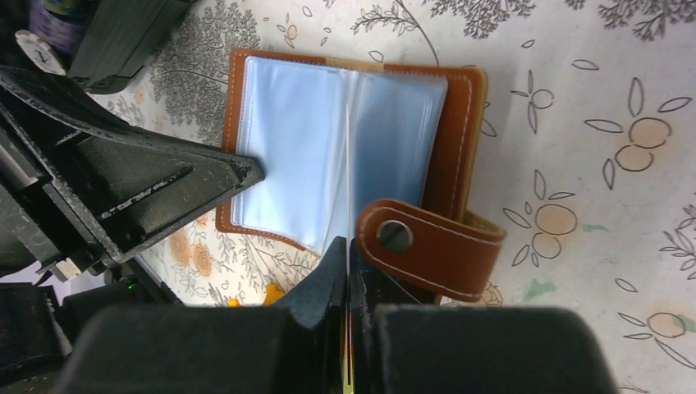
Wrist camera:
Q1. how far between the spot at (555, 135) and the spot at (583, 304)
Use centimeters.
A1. It comes to 5.9 centimeters.

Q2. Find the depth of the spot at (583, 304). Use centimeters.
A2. Somewhere near 12.1 centimeters.

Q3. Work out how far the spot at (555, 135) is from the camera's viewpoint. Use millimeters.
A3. Roughly 119 millimeters from the viewpoint.

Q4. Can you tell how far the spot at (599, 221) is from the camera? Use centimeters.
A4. 11.5 centimeters from the camera.

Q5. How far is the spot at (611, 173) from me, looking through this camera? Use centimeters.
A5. Depth: 11.1 centimeters.

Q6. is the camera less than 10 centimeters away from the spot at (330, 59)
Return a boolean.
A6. False

